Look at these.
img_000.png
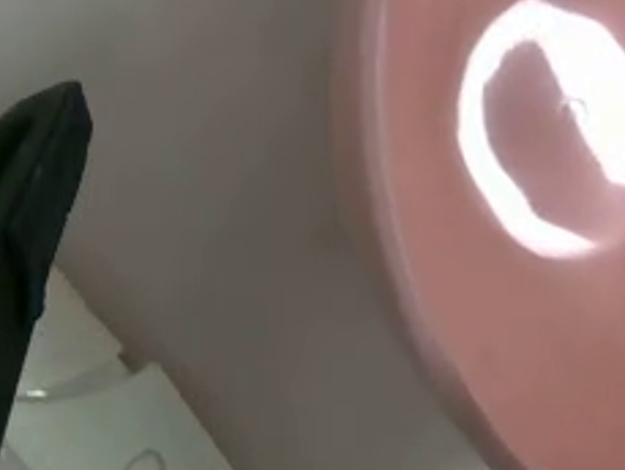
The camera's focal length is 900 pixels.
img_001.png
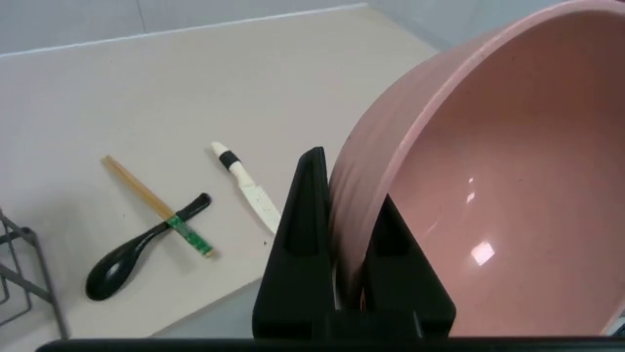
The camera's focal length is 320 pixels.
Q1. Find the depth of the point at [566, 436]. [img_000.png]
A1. 0.158 metres

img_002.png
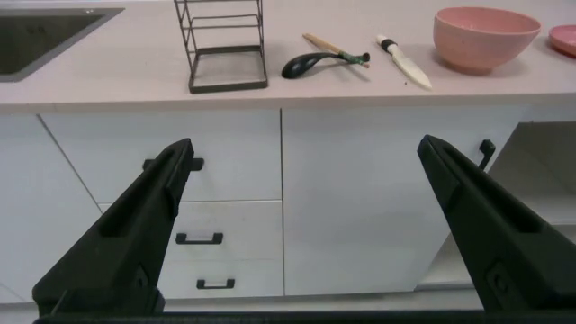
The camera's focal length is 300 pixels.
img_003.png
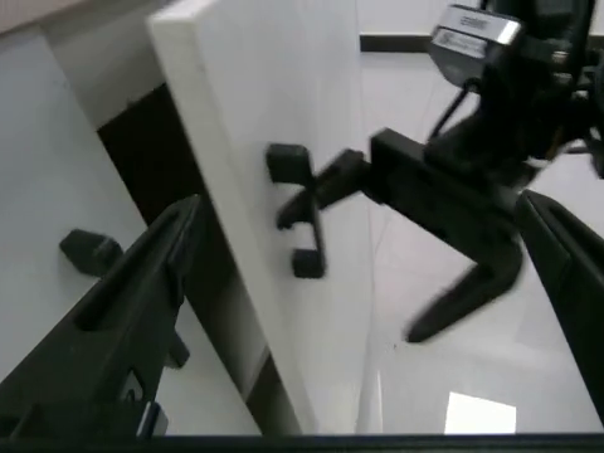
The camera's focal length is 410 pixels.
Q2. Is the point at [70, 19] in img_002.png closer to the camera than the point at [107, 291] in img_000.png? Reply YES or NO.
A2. NO

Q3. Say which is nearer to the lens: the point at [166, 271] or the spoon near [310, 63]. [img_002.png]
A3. the spoon near [310, 63]

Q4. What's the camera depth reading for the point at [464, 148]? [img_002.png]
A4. 0.508 metres

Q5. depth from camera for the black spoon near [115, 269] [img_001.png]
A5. 0.328 metres

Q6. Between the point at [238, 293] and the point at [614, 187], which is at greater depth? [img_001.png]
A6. the point at [238, 293]

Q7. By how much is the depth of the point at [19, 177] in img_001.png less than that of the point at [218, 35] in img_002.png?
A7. 0.201 metres

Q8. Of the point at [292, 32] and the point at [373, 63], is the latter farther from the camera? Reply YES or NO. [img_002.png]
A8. NO

